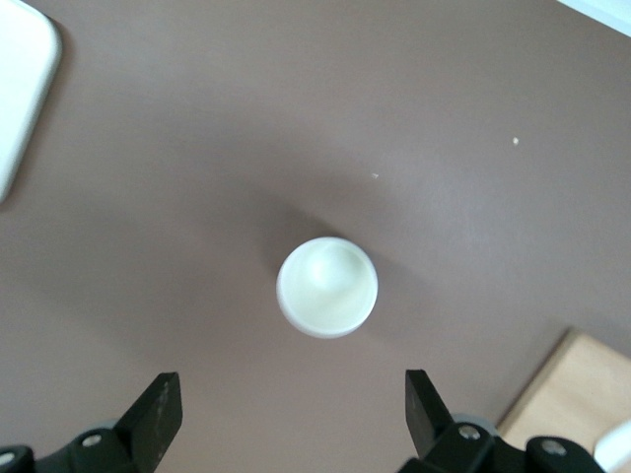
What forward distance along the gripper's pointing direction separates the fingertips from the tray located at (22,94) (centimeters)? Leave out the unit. 25.4
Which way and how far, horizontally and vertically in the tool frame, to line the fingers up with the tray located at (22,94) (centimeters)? 29.4 left, 18.2 up
